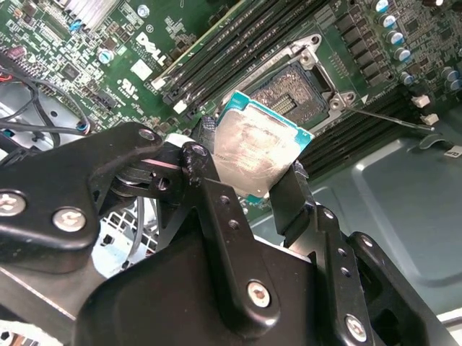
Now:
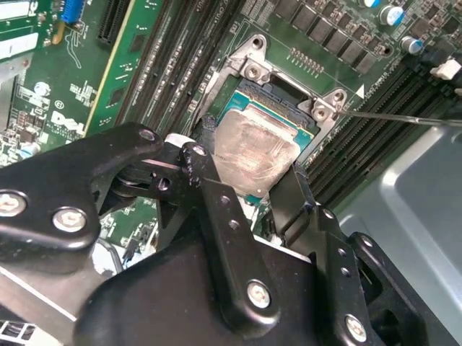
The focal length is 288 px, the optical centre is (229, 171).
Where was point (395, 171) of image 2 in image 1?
[364, 164]
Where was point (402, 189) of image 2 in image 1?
[368, 177]
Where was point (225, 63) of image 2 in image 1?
[287, 45]
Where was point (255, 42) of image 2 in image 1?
[313, 38]
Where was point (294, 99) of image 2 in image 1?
[321, 88]
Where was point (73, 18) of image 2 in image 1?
out of view
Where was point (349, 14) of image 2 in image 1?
[377, 44]
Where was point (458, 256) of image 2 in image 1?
[394, 217]
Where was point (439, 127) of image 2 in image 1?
[401, 141]
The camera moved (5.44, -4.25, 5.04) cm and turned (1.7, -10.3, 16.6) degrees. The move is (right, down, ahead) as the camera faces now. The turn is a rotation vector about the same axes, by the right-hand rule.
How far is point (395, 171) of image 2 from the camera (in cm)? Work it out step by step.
Same point in image 1: (364, 164)
Lens distortion: small
Corrected for the turn = (364, 164) rotated by (-1.7, 10.3, -16.6) degrees = (425, 122)
Parallax in y = 122 - 171 = -49 px
Pixels from centre = 122 - 171 = -49 px
Depth = (focal length × move down - pixels from centre × move ahead) / parallax = (288 × (-4.25) - (-49) × 5.04) / (-49) = (-1224 - (-246.96)) / (-49) = -977.04 / (-49) = 19.9 cm
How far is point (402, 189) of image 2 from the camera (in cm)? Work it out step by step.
Same point in image 1: (368, 177)
Lens distortion: small
Corrected for the turn = (368, 177) rotated by (-1.7, 10.3, -16.6) degrees = (434, 134)
Parallax in y = 134 - 189 = -55 px
Pixels from centre = 134 - 171 = -37 px
Depth = (focal length × move down - pixels from centre × move ahead) / parallax = (288 × (-4.25) - (-37) × 5.04) / (-55) = (-1224 - (-186.48)) / (-55) = -1037.52 / (-55) = 18.9 cm
